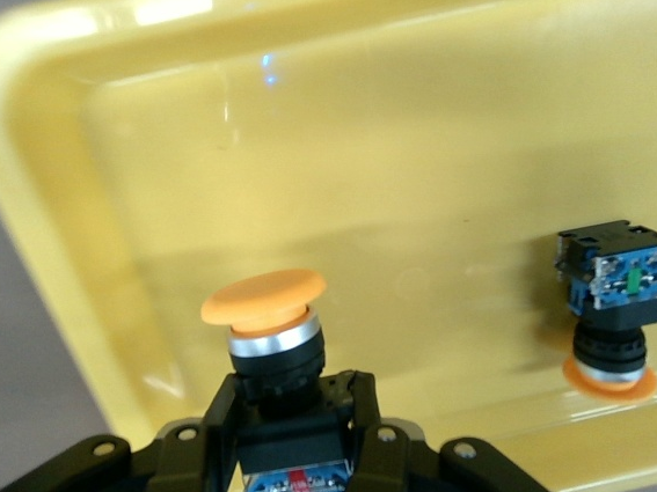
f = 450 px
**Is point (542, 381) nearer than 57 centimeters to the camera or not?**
yes

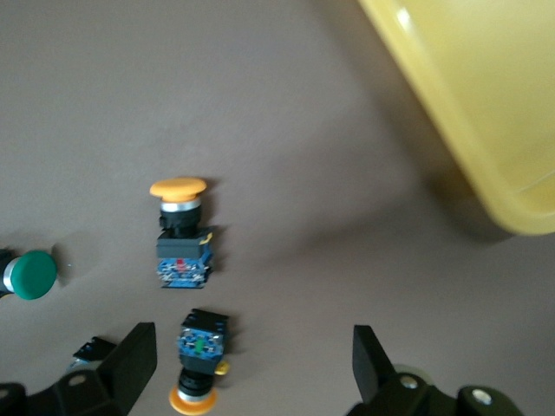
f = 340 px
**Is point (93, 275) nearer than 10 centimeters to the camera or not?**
no

